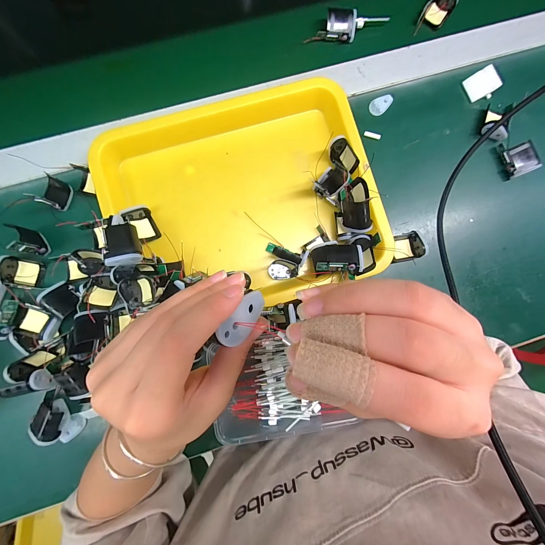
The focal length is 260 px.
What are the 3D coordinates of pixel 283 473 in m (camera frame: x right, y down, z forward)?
(0.010, 0.197, 0.253)

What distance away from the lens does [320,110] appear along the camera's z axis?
13.22 inches

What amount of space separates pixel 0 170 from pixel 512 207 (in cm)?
68.9

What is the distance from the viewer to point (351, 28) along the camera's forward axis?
35.9cm

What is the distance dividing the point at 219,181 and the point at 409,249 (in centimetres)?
27.2

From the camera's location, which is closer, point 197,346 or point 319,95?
point 197,346

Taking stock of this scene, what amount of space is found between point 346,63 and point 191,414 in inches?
18.11

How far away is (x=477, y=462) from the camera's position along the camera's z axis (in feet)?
0.64

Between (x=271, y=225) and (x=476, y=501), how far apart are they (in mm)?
307

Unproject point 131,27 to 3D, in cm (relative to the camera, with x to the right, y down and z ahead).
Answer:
(-25.1, -43.6, 46.1)

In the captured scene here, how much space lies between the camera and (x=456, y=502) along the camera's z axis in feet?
0.57

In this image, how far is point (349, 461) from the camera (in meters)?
0.24

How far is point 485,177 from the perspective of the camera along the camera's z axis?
1.196 ft

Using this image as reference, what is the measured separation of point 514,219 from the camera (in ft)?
1.20

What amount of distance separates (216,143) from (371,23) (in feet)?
0.92

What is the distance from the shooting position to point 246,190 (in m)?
0.35

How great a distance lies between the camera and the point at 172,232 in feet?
1.11

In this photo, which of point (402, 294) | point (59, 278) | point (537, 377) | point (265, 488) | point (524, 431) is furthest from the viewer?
point (537, 377)

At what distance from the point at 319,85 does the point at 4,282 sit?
0.45 metres

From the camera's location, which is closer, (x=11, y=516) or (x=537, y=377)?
(x=11, y=516)

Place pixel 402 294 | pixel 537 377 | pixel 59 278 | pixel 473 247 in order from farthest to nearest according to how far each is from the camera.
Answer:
pixel 537 377 > pixel 473 247 > pixel 59 278 > pixel 402 294

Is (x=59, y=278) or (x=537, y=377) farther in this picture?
(x=537, y=377)

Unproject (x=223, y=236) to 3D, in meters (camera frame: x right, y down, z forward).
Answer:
(-0.065, -0.047, 0.343)
